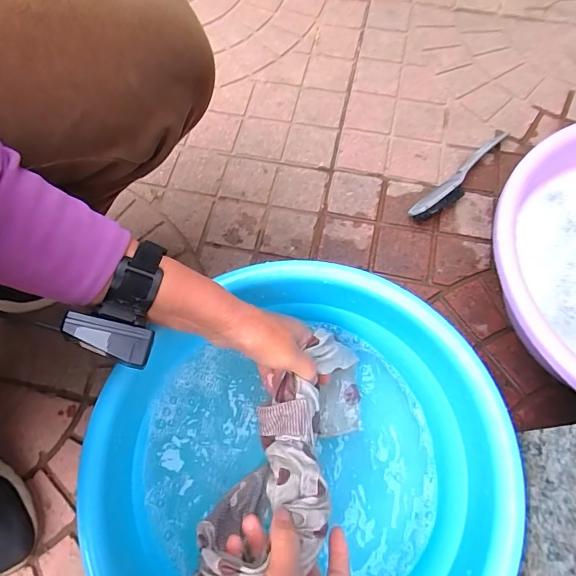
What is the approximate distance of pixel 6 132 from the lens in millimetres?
311

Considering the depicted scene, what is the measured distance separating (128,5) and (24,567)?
1.814ft

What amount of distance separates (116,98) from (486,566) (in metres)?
0.47

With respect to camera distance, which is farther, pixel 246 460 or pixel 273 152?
pixel 273 152

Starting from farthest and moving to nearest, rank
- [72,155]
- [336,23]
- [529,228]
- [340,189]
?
[336,23] > [340,189] > [529,228] > [72,155]

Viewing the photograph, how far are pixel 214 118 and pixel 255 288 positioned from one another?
0.39 m

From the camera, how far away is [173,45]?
33.0cm

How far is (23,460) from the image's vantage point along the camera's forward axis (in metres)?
0.49

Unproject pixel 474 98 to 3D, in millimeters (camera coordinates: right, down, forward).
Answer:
(305, -310, 689)

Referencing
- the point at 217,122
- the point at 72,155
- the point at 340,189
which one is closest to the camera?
the point at 72,155

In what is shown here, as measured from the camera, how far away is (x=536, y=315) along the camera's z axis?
1.329ft

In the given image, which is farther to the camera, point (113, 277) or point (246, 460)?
point (246, 460)

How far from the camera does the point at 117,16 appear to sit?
0.31 m

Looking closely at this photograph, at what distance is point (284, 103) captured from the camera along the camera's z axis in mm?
704

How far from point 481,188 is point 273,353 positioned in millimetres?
437

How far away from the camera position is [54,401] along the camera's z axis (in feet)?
1.72

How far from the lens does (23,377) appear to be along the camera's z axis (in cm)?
53.7

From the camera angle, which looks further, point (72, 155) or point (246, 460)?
point (246, 460)

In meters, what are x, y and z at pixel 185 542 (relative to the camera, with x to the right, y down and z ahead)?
(-0.097, 0.240, 0.397)

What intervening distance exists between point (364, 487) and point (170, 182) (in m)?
0.50

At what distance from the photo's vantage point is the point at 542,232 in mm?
500

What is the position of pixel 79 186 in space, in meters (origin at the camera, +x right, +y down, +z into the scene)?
(-0.179, -0.087, 0.362)

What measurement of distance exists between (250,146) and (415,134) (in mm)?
261
